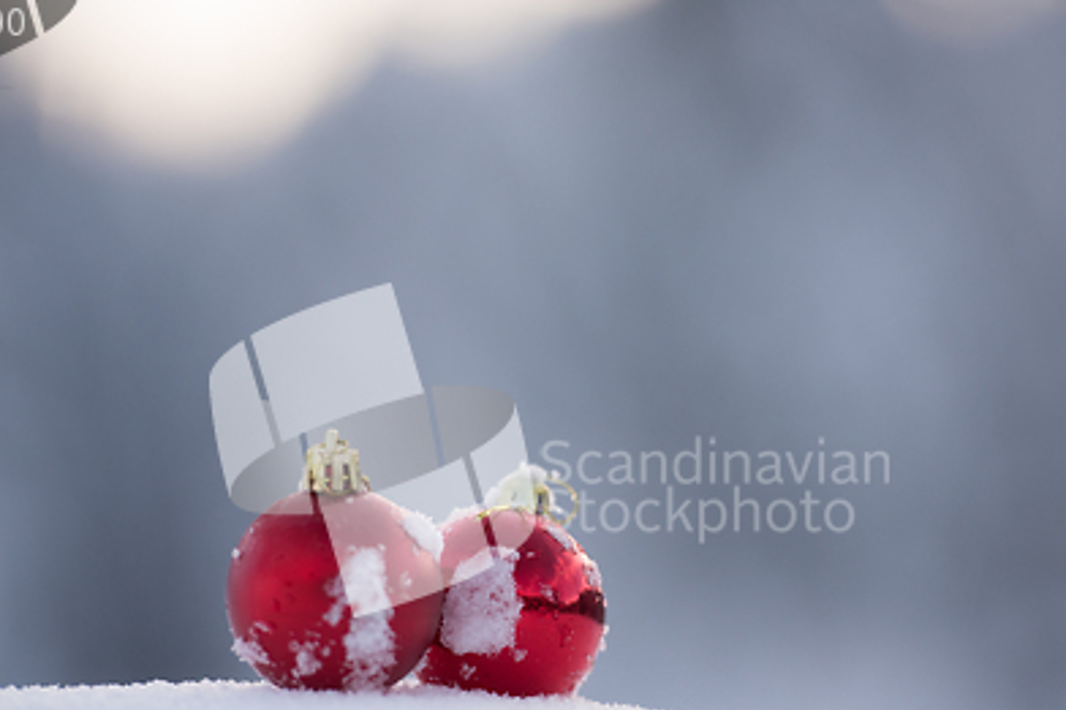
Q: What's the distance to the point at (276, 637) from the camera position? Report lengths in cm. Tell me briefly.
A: 33.6 cm from the camera.
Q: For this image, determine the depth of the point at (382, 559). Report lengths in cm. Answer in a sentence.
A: That's 33.3 cm.
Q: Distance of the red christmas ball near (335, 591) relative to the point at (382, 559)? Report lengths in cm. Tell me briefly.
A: Close to 1.5 cm.
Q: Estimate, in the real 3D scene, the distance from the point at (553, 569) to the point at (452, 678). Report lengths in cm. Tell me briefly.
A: ~4.6 cm
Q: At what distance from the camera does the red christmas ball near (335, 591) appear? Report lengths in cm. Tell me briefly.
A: About 33.1 cm.
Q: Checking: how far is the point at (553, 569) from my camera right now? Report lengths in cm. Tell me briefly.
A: About 35.8 cm.
